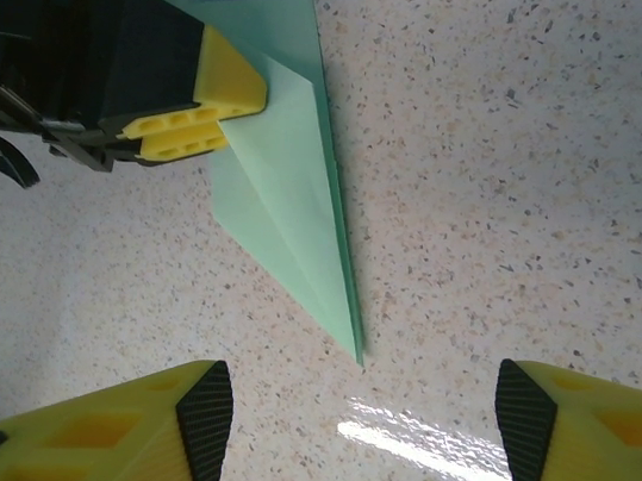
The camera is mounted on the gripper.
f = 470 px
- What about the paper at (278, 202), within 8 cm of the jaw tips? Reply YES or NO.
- NO
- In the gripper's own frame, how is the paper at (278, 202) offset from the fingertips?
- left: 4.1 cm, down: 2.6 cm, forward: 13.9 cm
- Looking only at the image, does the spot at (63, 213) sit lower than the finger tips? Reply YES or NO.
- NO
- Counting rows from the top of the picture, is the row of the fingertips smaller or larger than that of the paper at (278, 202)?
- larger
